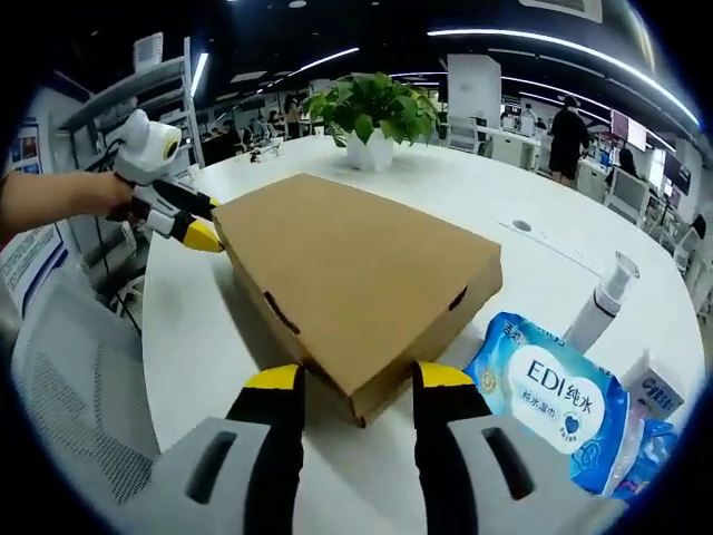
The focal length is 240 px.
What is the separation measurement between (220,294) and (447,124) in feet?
11.523

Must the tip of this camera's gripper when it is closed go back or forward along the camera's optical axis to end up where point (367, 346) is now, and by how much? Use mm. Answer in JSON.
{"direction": "back", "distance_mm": 27}

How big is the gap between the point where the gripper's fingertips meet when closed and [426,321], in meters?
0.040

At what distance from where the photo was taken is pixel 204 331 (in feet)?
0.720

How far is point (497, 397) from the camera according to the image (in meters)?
0.116

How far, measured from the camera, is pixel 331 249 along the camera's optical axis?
0.527ft

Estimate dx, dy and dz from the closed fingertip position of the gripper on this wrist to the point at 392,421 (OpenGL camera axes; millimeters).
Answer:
(15, -64, -18)

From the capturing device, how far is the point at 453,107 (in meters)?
4.156

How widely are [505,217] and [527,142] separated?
9.299 ft

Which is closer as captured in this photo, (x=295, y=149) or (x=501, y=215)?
(x=501, y=215)

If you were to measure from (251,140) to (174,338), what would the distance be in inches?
246.15

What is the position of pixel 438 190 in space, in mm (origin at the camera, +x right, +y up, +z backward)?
(187, 170, -502)

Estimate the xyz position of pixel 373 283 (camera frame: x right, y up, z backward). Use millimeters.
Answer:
(9, -11, -131)

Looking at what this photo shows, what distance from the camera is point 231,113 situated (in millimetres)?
4775

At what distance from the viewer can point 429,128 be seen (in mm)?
534

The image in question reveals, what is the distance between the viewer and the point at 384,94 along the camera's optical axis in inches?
19.04

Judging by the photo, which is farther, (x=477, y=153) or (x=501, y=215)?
(x=477, y=153)

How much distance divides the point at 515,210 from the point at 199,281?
606 mm

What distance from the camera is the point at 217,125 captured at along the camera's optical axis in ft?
15.390

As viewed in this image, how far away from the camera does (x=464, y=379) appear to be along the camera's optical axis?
0.086m

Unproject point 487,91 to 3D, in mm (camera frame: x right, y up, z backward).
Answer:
(2843, 3750, -3511)

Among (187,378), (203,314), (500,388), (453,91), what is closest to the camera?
(500,388)

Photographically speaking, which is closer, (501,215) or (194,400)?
(194,400)

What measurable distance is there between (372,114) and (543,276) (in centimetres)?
52.2

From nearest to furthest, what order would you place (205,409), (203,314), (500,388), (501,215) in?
1. (500,388)
2. (205,409)
3. (203,314)
4. (501,215)

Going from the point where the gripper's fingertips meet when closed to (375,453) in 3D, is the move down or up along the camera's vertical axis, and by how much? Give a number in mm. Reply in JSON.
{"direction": "down", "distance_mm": 79}
